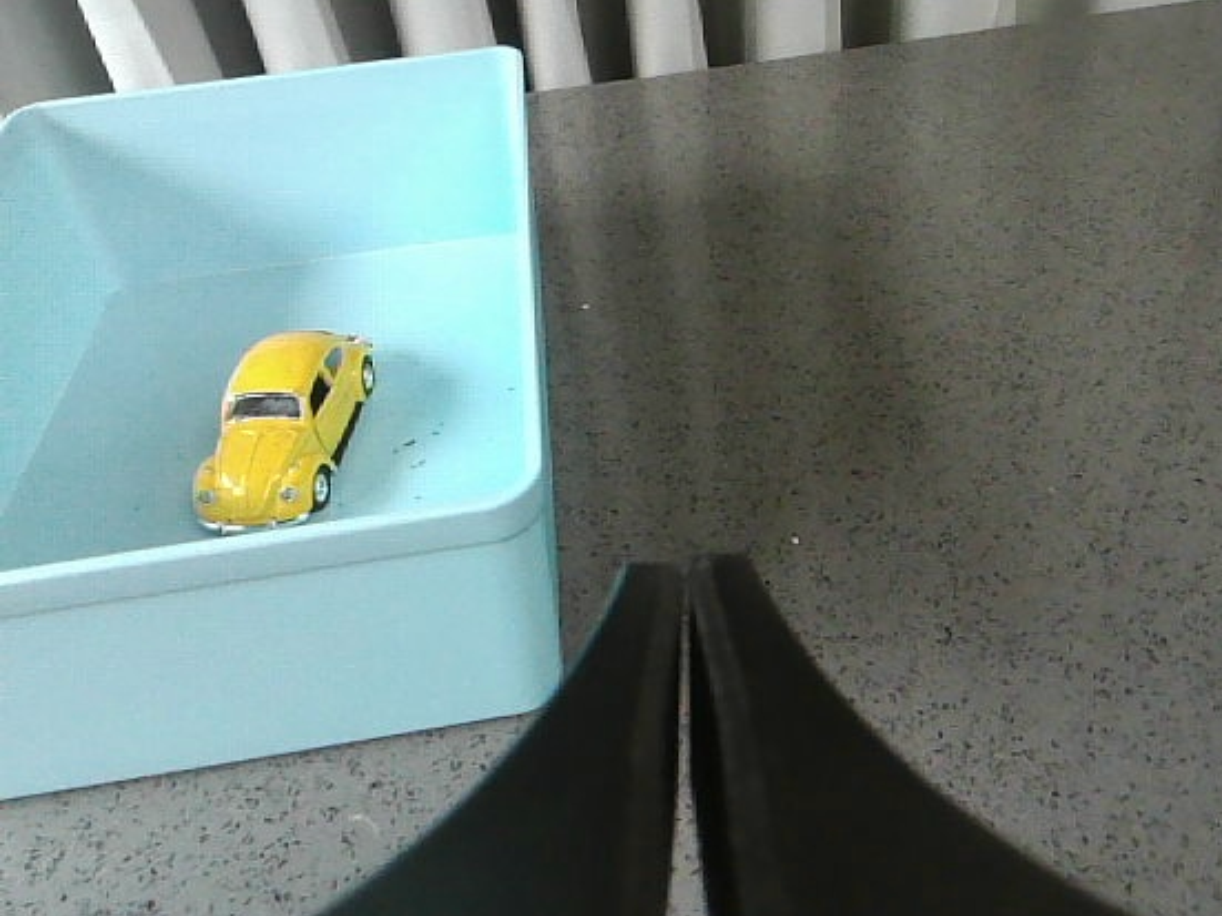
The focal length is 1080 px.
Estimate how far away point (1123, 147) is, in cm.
61.2
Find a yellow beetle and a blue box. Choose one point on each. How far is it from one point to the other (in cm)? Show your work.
Yellow beetle: at (298, 389), depth ~ 42.1 cm
Blue box: at (185, 222), depth ~ 55.2 cm
Difference across the image ~ 13.2 cm
Depth difference = 55.2 - 42.1 = 13.1 cm
Distance = sqrt(difference across the image**2 + depth difference**2) = sqrt(13.2**2 + 13.1**2) = 18.6 cm
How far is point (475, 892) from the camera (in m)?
0.06
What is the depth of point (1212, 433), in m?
0.43
